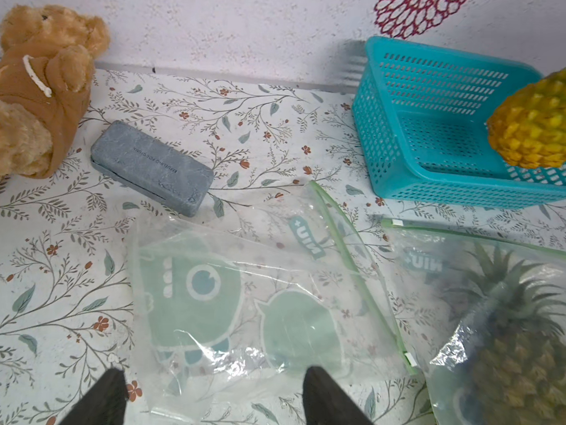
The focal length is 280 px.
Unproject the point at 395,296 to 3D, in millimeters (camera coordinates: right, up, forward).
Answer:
(148, -110, 425)

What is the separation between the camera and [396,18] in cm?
54.2

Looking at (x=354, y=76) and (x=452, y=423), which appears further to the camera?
(x=354, y=76)

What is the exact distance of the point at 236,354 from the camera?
31.3cm

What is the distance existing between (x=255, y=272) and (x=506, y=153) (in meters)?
0.39

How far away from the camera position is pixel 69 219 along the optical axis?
30.9cm

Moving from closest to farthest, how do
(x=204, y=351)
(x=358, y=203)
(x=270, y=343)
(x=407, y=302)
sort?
(x=204, y=351) < (x=270, y=343) < (x=407, y=302) < (x=358, y=203)

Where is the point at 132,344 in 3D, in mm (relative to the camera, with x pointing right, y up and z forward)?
(-168, -138, 279)

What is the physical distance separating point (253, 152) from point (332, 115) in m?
0.18

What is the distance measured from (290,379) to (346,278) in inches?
5.83

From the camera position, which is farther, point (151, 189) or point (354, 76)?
point (354, 76)

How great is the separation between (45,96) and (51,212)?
132mm

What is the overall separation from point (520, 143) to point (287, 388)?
42.4 centimetres

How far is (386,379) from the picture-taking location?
370mm

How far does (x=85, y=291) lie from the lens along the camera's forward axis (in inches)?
11.06

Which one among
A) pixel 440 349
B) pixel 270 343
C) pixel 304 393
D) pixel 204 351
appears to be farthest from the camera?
pixel 440 349

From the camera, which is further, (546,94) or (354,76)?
(354,76)

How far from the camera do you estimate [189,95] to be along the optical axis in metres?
0.46

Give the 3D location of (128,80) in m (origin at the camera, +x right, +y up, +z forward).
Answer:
(-0.260, 0.208, 0.431)

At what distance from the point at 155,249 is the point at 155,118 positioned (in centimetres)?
20.7

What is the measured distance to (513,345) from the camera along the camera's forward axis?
0.38 meters

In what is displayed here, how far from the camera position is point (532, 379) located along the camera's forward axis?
13.59 inches

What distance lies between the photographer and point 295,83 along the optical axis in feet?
1.90
